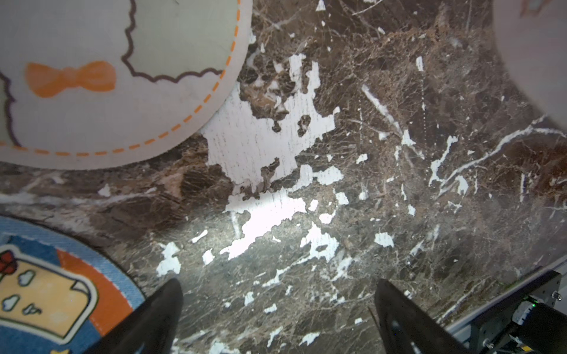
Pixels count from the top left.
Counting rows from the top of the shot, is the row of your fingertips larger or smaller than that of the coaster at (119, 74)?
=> Larger.
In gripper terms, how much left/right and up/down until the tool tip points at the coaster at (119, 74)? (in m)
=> Left: 0.082 meters / up: 0.086 meters.
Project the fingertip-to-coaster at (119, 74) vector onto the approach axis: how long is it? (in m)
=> 0.051 meters.
